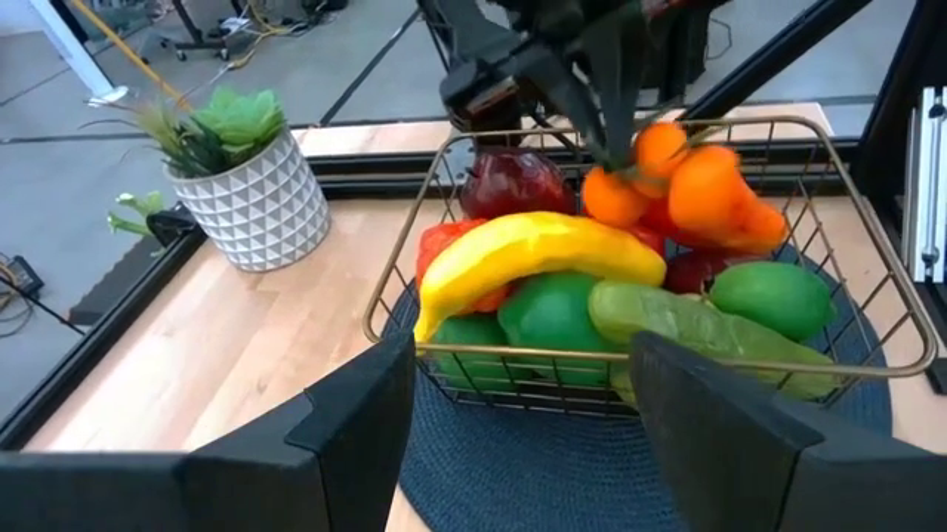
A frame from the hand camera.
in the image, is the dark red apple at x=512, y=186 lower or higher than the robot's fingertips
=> higher
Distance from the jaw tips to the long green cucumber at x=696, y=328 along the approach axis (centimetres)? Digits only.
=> 11.8
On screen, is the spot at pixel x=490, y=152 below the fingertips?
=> no
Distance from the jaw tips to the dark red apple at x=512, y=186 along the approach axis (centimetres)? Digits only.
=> 25.2
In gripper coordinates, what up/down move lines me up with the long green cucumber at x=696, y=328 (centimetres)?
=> down: 5.3
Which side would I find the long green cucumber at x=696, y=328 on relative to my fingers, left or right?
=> right
